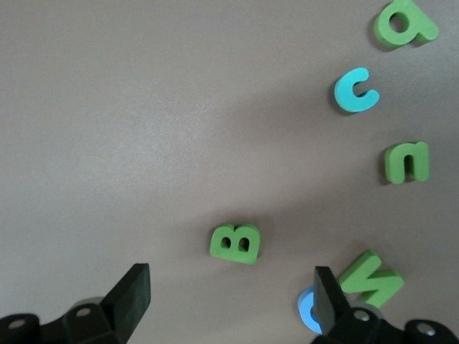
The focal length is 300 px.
Q1. How would the gripper need to translate, in its own coordinates, for its tips to touch the green letter seen at (420, 27)? (in mm)
A1. 107 mm to the right, 142 mm up and 19 mm forward in the hand's frame.

